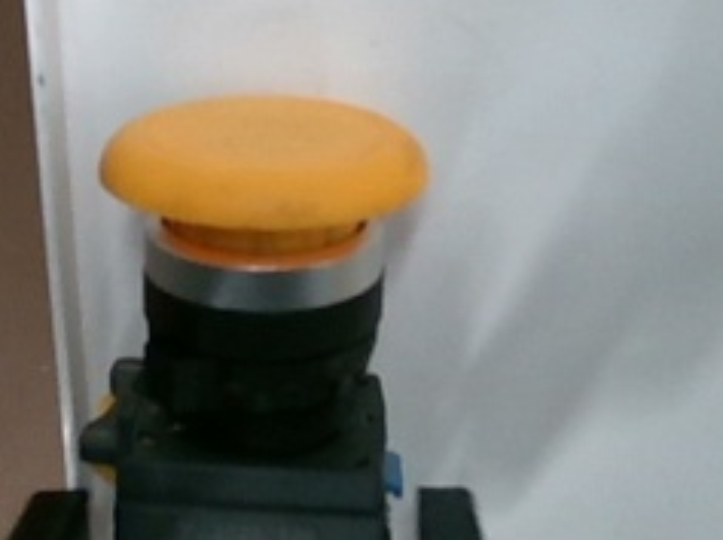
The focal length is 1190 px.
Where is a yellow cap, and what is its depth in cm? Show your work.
Position in the image: (248, 175)
Opposite edges: (102, 176), (425, 176)
Size in the image = 425 − 102 = 323 px
Actual size ≈ 3.8 cm
Depth = focal length × actual size / size in the image = 1190 × 3.8 / 323 = 14.0 cm
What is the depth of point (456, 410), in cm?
17.5
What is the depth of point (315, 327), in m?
0.134
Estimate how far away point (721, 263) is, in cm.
16.8
